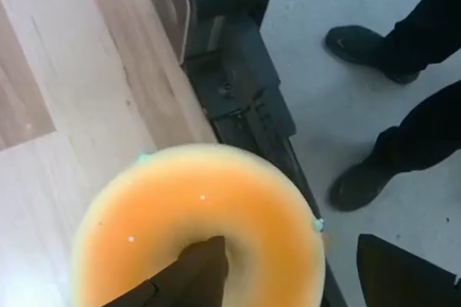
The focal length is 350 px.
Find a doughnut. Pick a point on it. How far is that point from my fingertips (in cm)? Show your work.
Where the fingertips would meet: at (296, 248), depth: about 11.0 cm
Doughnut: at (202, 191), depth: about 10.7 cm
Forward = object depth - fingertip depth = 10.7 - 11.0 = -0.3 cm
Right of the fingertips: about -2.9 cm
Down from the fingertips: about -1.8 cm
Distance = sqrt(forward^2 + right^2 + down^2) = sqrt((-0.3)^2 + (-2.9)^2 + (-1.8)^2) = 3.4 cm
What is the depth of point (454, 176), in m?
1.095
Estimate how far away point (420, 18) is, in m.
0.820
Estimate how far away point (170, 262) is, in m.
0.109
